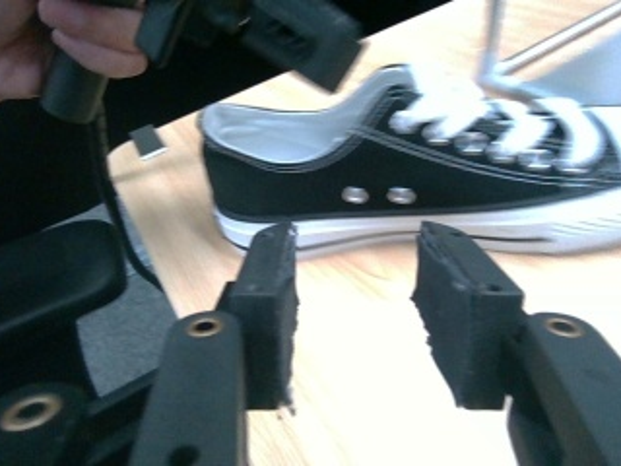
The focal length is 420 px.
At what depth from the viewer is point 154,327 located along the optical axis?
1.033 meters

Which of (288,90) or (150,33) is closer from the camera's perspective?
(150,33)

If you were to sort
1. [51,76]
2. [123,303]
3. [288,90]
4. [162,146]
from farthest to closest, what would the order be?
[123,303], [288,90], [162,146], [51,76]

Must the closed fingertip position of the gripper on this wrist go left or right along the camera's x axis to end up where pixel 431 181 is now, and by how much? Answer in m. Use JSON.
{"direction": "right", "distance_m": 0.044}

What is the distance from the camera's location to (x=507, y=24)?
15.64 inches

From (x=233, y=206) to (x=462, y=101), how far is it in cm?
12.2

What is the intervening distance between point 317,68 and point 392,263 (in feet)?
0.373

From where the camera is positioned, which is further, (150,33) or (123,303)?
(123,303)

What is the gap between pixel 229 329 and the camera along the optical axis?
0.068 m

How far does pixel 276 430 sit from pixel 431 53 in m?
0.347

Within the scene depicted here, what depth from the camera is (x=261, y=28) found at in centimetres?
14.5

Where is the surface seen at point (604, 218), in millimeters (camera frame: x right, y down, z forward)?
(135, -7, 189)

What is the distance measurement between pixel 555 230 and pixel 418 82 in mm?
95

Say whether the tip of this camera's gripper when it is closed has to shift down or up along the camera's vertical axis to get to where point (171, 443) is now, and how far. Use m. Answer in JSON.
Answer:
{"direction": "down", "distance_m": 0.018}

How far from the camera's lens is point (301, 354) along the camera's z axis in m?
0.196

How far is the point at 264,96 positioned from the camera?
0.385m

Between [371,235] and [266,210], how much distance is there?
0.184ft

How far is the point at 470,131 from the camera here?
0.185 metres

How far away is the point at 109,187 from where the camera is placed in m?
0.334

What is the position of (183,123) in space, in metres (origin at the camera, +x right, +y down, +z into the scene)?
(-0.113, -0.098, 0.378)

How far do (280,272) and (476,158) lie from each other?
0.139m

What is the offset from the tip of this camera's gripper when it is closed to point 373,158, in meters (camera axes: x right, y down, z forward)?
(0.017, -0.040, 0.079)

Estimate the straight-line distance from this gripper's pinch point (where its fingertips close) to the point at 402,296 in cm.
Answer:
10.5

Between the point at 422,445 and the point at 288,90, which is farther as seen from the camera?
the point at 288,90

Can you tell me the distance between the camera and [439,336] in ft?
0.284

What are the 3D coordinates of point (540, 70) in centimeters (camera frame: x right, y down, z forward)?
(18.3, -12.9, 32.9)

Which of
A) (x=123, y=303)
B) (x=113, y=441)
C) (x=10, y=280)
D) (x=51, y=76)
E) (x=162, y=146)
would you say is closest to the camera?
(x=113, y=441)
